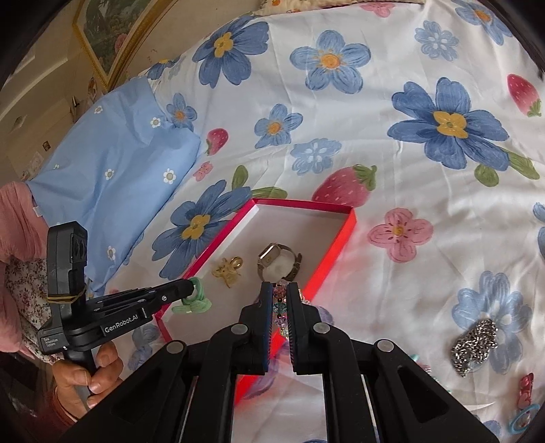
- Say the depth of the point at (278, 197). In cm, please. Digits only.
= 41.4
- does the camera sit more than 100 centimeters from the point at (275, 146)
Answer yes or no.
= no
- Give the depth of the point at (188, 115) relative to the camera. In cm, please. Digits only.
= 62.5
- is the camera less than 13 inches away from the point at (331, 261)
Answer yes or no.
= yes
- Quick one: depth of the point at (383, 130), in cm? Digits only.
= 35.6
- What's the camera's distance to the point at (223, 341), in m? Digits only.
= 0.071
